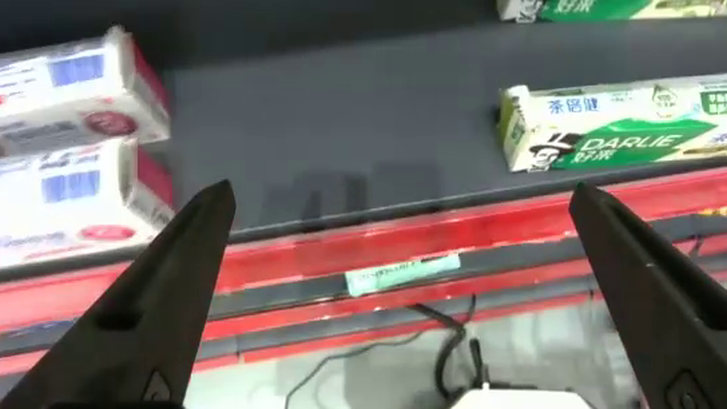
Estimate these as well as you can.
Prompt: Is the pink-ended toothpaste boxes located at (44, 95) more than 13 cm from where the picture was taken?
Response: yes

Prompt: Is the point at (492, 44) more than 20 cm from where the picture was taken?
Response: yes

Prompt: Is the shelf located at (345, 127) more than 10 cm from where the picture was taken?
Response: yes

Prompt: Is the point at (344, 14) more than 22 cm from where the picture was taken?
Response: yes

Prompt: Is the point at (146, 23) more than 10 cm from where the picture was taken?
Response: yes

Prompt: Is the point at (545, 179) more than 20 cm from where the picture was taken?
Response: yes

